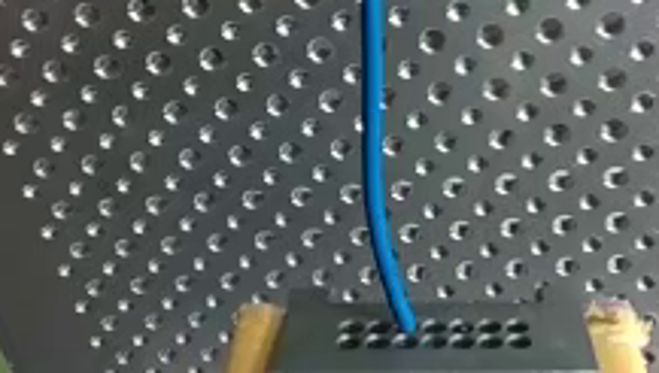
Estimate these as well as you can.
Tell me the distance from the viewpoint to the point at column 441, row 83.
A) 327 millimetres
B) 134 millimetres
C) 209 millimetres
A)

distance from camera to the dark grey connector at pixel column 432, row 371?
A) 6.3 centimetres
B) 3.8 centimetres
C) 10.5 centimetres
C)

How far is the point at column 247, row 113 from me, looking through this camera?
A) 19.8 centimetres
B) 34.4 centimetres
B)

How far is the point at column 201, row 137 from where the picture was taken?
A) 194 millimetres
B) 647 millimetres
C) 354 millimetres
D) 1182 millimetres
C)

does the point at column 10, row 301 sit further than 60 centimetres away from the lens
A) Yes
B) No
B)

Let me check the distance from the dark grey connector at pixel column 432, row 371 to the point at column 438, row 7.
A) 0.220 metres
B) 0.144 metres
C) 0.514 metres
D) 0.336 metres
A)

